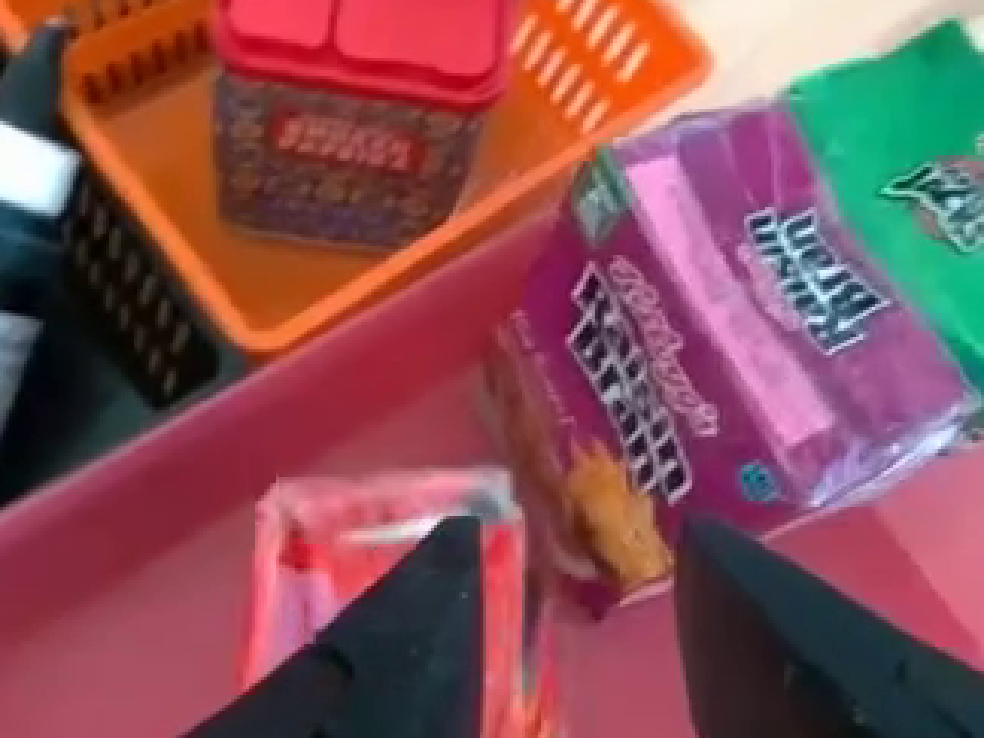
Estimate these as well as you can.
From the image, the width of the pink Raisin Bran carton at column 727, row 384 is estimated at 2.7in.
